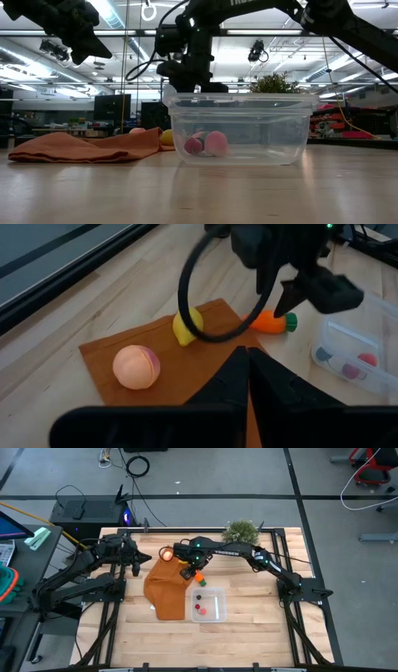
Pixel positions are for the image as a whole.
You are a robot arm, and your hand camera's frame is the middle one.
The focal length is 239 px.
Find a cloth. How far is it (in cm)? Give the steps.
Position in the image: (204, 350)
Opposite edges: (96, 386), (252, 333)
Size in the image = sqrt((252 - 96)^2 + (386 - 333)^2) = 165 px
Actual size: about 23.2 cm
Distance from the camera = focal length * actual size / size in the image = 239 * 23.2 / 165 = 33.6 cm
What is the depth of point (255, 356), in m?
0.093
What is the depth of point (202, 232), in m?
0.542
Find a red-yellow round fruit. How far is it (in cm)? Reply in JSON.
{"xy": [135, 367], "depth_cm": 26.8}
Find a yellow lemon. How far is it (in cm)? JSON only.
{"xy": [180, 329], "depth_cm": 32.8}
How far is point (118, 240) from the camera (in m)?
0.431
